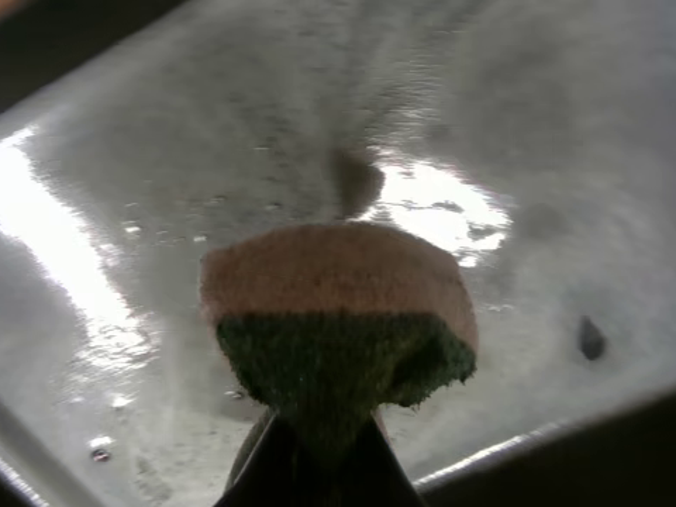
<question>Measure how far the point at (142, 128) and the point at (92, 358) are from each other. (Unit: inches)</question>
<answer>2.9 in</answer>
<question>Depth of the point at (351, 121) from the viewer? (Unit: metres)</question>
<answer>0.118 m</answer>
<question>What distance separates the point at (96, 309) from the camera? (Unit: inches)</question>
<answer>5.2 in</answer>
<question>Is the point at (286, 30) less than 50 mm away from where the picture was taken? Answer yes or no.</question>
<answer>no</answer>
